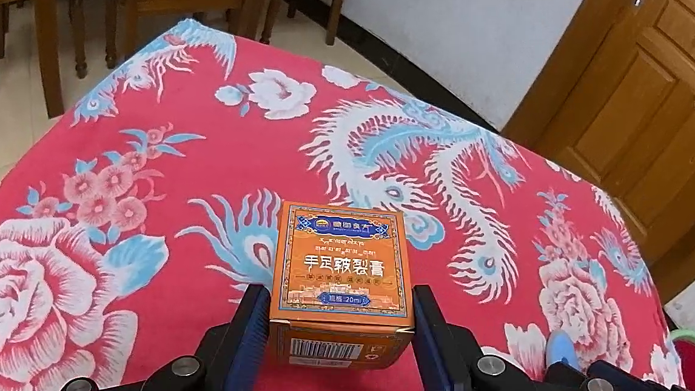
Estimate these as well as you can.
As a diptych made by cutting this image in two, which panel shows the part of the red floral cloth near [126, 236], left or right?
left

Is it true that the part of the red floral cloth near [126, 236] is anywhere but the left half of the image?
no

